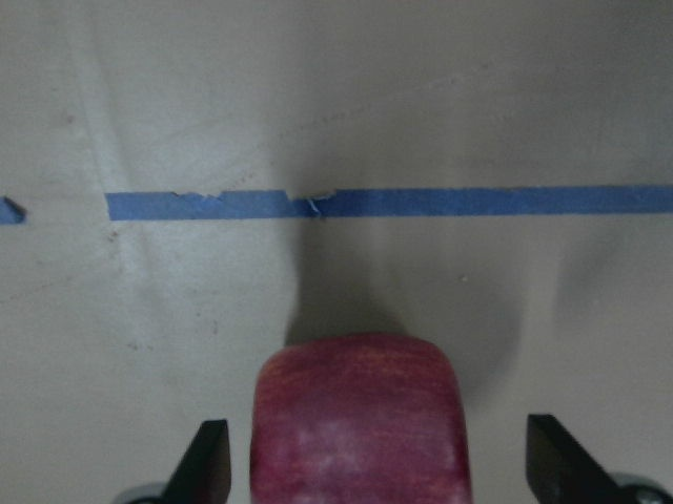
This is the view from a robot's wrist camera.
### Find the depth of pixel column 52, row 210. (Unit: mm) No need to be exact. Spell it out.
one hundred sixty-two millimetres

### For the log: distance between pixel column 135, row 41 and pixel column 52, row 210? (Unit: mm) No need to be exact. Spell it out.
sixty-four millimetres

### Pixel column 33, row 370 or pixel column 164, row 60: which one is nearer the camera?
pixel column 164, row 60

